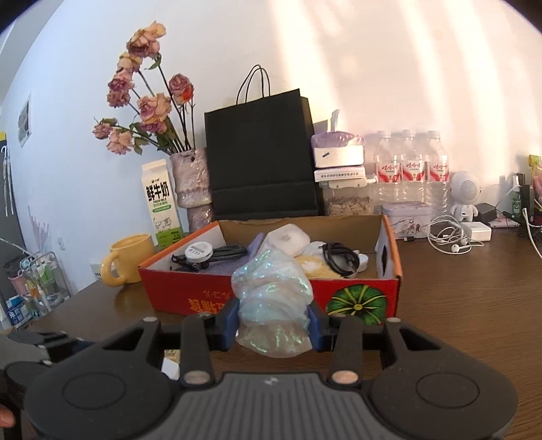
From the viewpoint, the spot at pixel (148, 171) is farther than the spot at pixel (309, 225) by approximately 0.139 m.
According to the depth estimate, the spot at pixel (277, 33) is 0.499 m from the camera.
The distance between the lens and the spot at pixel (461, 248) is 0.366 m.
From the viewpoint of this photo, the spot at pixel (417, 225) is 0.450 m away.
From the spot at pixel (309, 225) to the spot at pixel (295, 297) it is 0.330 m.
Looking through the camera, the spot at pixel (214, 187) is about 0.602 m away.
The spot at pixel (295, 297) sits 0.126 m from the camera.
